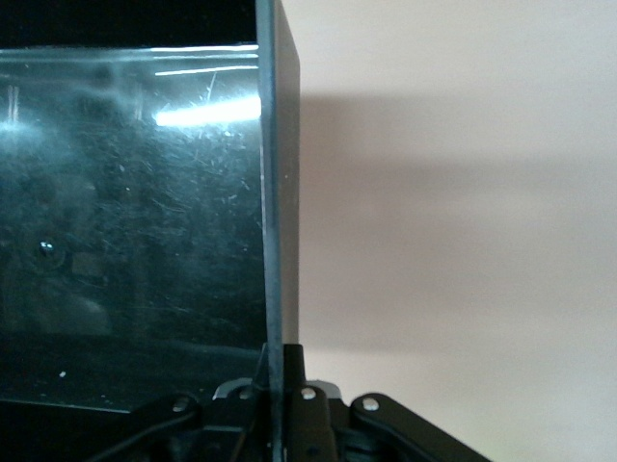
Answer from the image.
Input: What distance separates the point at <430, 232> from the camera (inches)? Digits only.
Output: 14.9
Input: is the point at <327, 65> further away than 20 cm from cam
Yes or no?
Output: Yes
